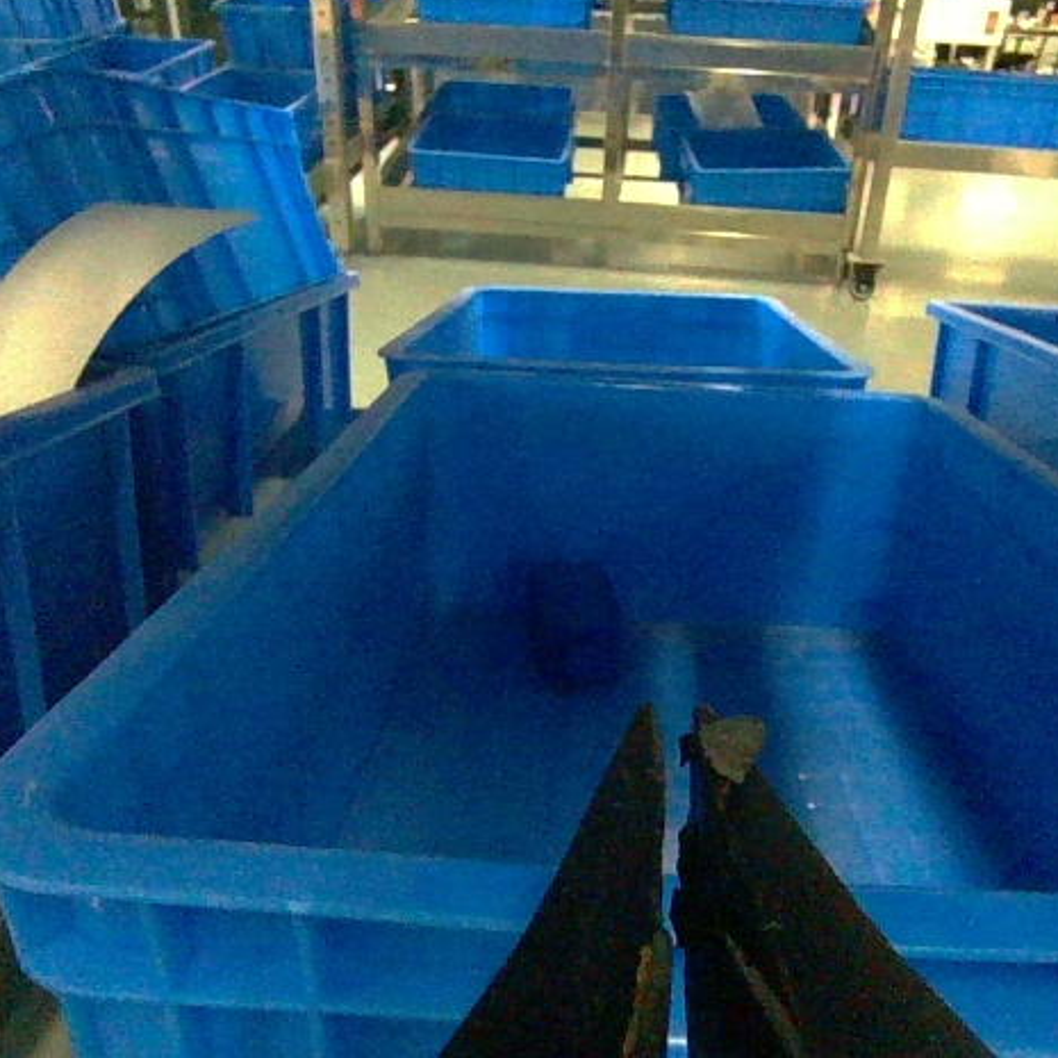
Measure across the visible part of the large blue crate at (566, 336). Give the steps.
Actual size: about 32.1 cm
Edges: (406, 333), (831, 341)
Size in the image = sqrt((831 - 406)^2 + (341 - 333)^2) = 425 px
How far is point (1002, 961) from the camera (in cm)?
15.6
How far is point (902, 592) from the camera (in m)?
0.547
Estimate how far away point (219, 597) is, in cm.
25.2
